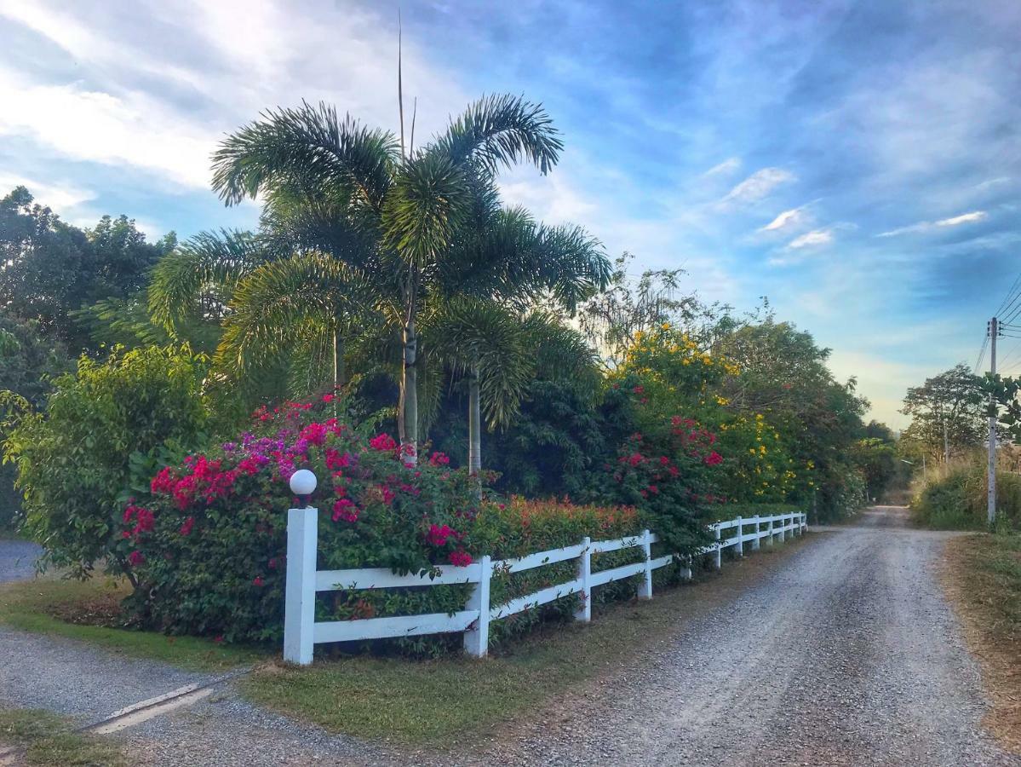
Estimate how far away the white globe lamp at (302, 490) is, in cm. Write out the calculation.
Opposite edges: (302, 469), (302, 507)
Actual span ≈ 29.6 cm
Span in pixels = 507 - 469 = 38 px
Focal length ≈ 790 px
Distance = focal length * actual span / span in pixels = 790 * 29.6 / 38 = 615.4 cm
